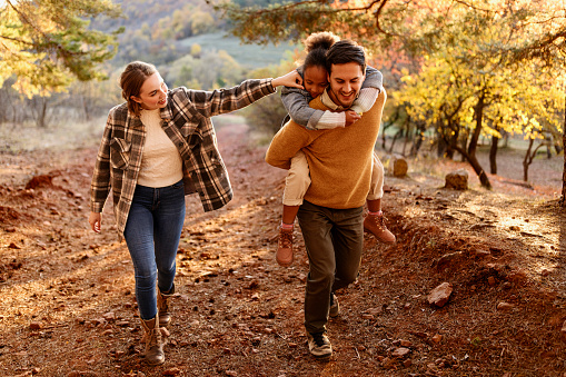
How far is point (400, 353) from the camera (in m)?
3.337
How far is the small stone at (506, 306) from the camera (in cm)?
343.9
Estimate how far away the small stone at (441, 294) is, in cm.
392.0
